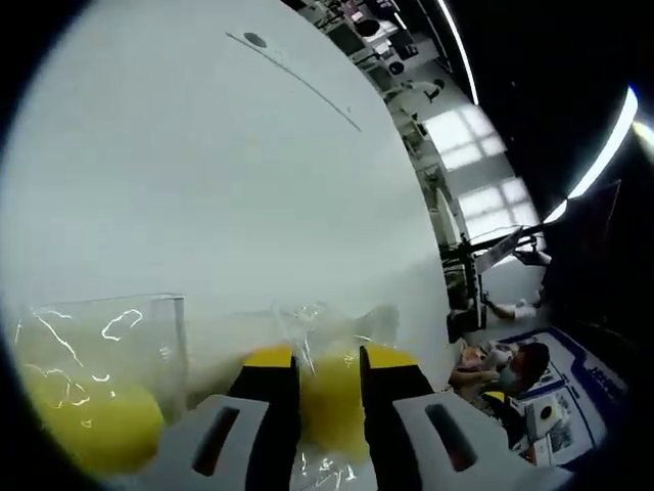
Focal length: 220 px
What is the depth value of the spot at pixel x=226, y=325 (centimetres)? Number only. 9.7
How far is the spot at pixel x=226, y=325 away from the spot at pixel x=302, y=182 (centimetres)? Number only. 13.1
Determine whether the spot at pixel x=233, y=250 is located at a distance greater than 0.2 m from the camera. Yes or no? No
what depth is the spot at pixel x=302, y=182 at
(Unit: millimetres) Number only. 181
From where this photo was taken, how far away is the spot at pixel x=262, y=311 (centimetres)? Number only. 11.7
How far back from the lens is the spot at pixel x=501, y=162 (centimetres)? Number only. 344.0
